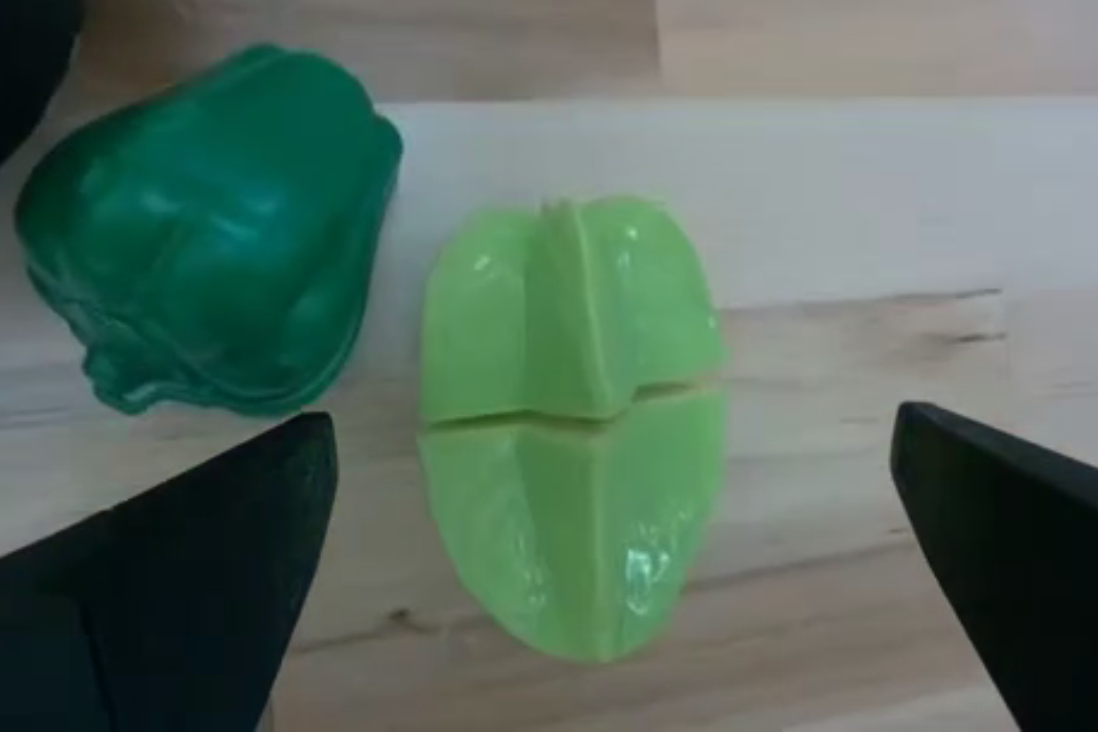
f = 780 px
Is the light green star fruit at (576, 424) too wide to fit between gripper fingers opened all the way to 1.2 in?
Yep.

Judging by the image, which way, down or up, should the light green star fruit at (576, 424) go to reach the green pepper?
up

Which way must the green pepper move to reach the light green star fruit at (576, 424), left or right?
right

